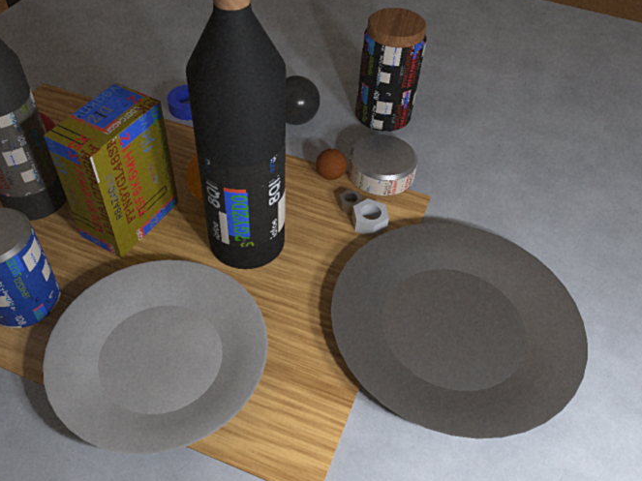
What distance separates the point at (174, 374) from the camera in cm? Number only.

59.2

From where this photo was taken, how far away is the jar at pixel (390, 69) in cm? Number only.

77.3

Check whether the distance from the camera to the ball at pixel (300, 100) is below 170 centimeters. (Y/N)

Y

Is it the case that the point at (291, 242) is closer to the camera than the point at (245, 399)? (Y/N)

N

